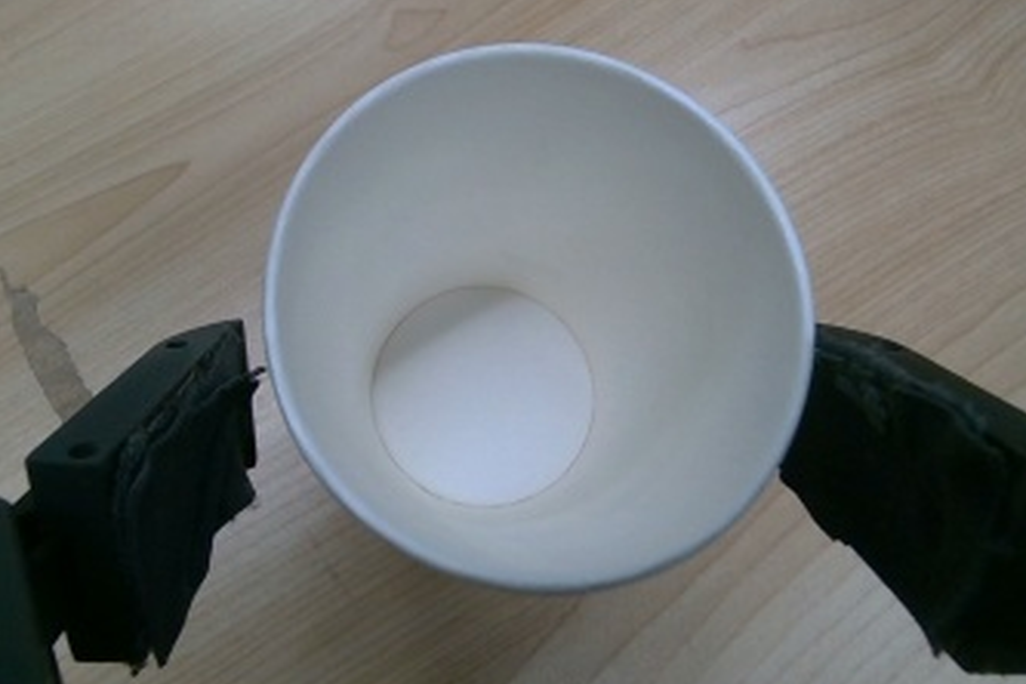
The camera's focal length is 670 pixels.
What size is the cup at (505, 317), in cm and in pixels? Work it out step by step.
Physical span: about 6.1 cm
Edges: (266, 317), (811, 317)
Span in the image = 811 - 266 = 545 px
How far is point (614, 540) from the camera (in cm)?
7.8
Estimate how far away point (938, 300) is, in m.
0.175
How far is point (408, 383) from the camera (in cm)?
16.1
